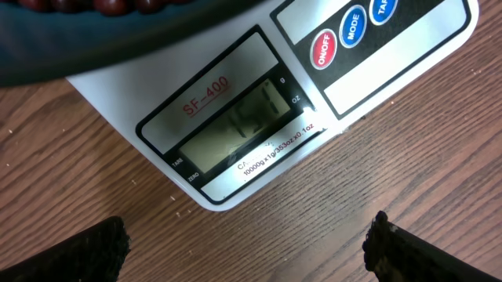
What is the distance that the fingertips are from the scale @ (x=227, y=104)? around 0.053 m
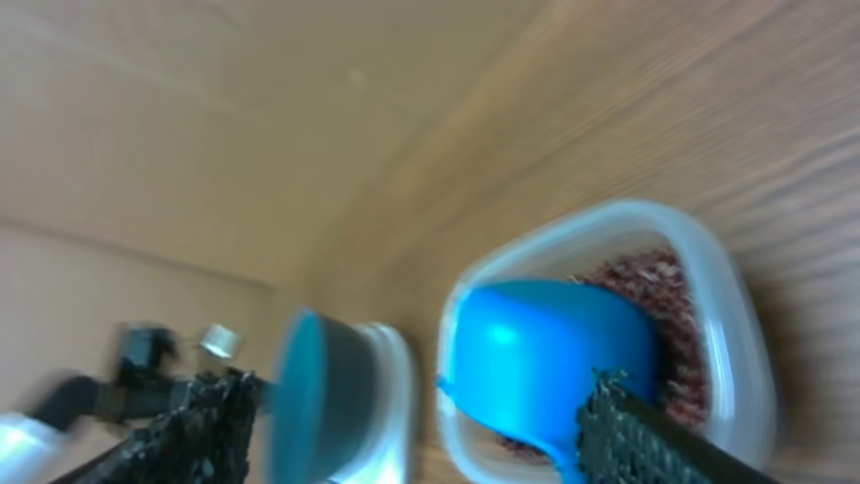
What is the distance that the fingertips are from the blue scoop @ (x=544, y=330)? around 0.087 m
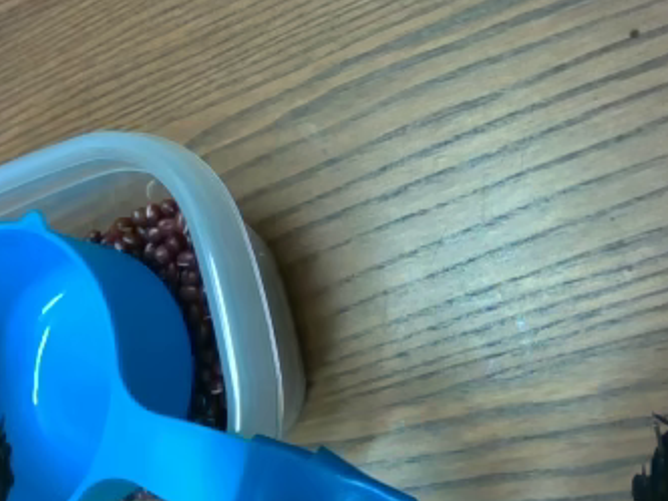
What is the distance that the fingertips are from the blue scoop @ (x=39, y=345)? around 0.152 m
